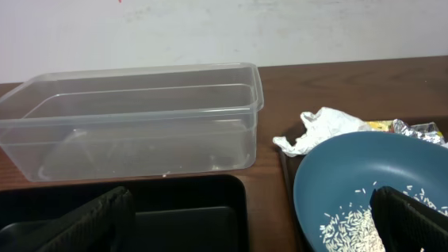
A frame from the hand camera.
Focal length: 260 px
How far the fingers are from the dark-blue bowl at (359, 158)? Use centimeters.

25.2

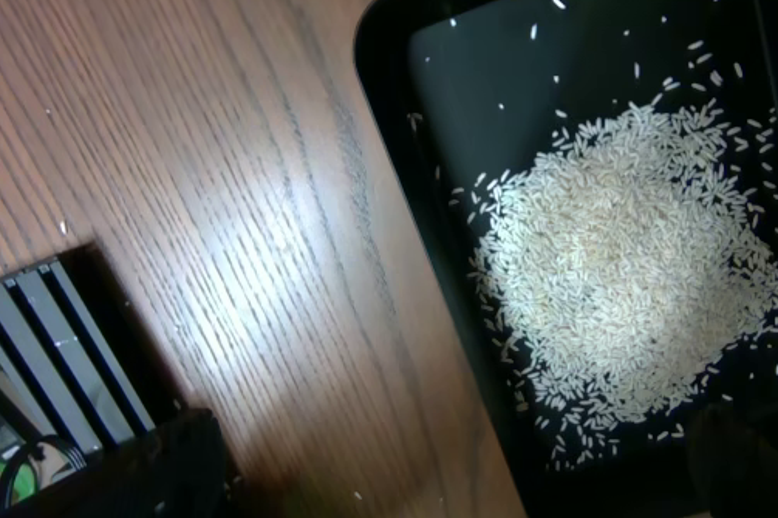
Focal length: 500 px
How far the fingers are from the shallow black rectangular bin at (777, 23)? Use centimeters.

23.6

